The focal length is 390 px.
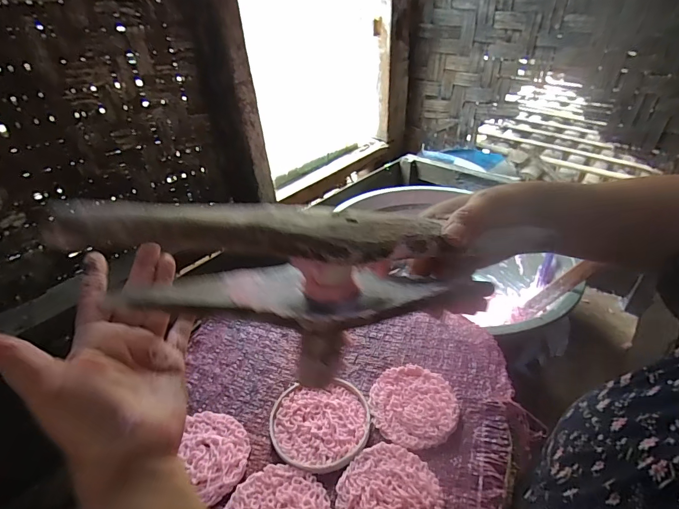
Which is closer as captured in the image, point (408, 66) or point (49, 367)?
point (49, 367)

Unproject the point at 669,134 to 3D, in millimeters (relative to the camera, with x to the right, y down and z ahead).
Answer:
(627, -230, 732)

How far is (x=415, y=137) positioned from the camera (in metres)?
1.097

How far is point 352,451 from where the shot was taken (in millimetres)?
322

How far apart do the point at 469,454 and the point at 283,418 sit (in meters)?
0.162

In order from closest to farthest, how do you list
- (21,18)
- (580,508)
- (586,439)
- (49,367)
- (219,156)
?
(49,367), (580,508), (586,439), (21,18), (219,156)

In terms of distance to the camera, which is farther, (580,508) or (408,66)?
(408,66)

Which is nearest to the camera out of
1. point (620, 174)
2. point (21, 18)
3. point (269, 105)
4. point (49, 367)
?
point (49, 367)

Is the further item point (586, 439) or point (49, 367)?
point (586, 439)

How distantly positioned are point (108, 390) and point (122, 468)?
4.4 centimetres

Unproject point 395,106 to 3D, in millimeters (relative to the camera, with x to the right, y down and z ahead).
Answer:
(151, -399, 1037)

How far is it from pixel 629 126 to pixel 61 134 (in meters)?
1.006

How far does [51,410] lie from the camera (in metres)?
0.201

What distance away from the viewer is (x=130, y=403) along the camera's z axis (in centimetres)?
22.7

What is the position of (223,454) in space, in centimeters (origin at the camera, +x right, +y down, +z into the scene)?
(-9.7, 16.7, 32.1)

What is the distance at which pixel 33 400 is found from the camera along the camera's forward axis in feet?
0.651

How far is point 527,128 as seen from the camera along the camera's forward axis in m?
1.150

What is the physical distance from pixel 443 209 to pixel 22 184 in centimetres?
58.9

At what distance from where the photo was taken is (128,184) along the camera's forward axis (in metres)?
0.654

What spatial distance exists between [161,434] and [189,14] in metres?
0.612

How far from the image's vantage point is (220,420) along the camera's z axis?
0.348 m

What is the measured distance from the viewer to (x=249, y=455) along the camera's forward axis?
0.330m

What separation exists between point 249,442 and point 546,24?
0.909 metres
